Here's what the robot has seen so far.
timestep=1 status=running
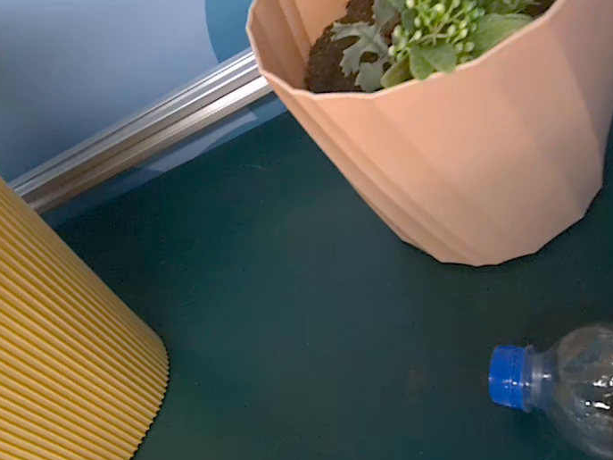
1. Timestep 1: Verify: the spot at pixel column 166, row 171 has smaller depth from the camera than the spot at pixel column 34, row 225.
no
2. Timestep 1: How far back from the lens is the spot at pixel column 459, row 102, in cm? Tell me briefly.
27.0 cm, roughly.
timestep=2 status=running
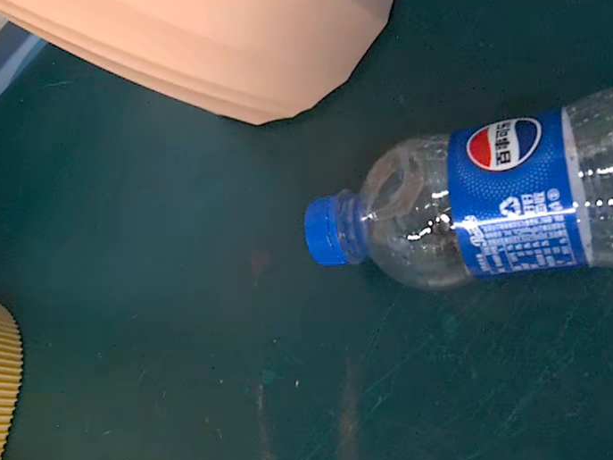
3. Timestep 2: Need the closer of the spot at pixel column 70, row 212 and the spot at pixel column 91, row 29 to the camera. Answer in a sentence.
Pretty sure it's the spot at pixel column 91, row 29.
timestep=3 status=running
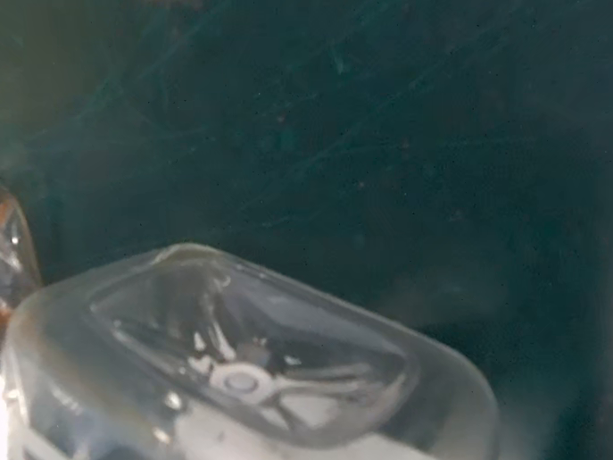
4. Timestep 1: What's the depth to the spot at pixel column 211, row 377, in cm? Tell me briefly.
About 45.8 cm from the camera.
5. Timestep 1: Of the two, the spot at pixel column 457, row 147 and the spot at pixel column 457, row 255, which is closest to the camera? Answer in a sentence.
That would be the spot at pixel column 457, row 147.
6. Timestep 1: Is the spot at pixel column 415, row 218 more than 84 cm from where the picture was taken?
no
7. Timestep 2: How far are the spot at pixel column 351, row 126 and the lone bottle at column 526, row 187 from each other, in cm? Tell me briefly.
Somewhere around 13.0 cm.
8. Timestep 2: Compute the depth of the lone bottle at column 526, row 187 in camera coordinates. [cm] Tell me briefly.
Maybe 21.8 cm.
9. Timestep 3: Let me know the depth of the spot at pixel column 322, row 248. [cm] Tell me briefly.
About 10.7 cm.
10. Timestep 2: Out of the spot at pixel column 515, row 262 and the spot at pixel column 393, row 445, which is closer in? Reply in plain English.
The spot at pixel column 515, row 262, by the look of it.
